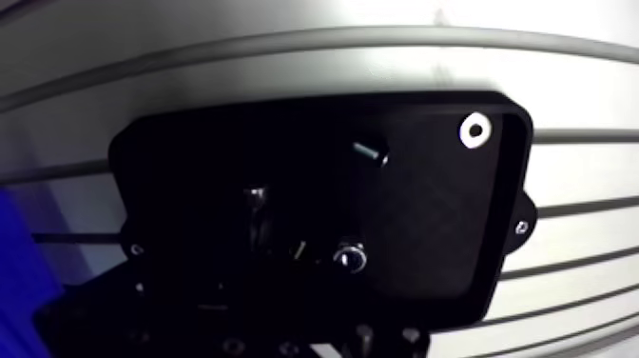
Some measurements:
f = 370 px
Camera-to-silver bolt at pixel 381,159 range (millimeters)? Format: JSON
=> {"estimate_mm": 158}
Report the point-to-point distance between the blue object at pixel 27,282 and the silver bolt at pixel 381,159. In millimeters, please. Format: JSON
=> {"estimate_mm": 250}
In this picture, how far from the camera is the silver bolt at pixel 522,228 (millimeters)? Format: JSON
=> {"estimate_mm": 181}
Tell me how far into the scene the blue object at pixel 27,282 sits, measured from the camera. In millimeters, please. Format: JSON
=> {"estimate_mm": 193}
